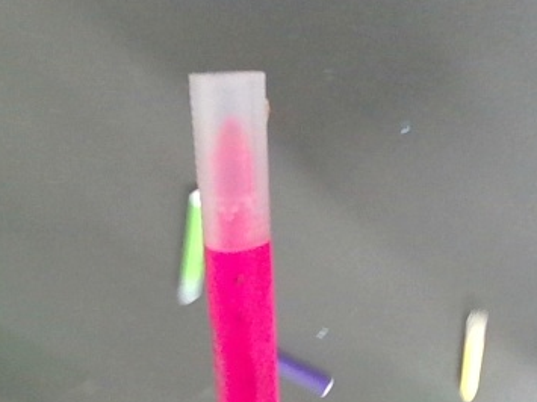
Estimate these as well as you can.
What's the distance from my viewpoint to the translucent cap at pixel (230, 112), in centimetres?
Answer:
Roughly 12 cm
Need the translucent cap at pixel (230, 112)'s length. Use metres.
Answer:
Roughly 0.04 m
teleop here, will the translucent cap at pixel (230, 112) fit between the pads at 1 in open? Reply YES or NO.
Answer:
YES
